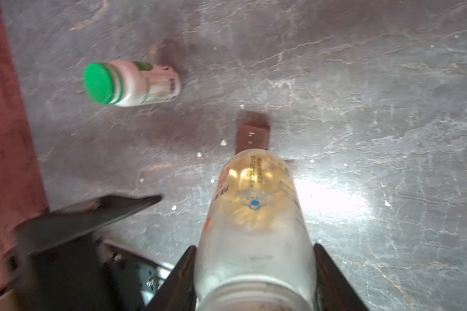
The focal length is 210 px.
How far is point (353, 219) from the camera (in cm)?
26.1
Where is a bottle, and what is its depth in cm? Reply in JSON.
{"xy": [255, 262], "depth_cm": 7.1}
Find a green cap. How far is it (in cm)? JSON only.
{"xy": [99, 81], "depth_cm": 21.6}
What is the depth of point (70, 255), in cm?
15.2
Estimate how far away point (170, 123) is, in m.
0.332
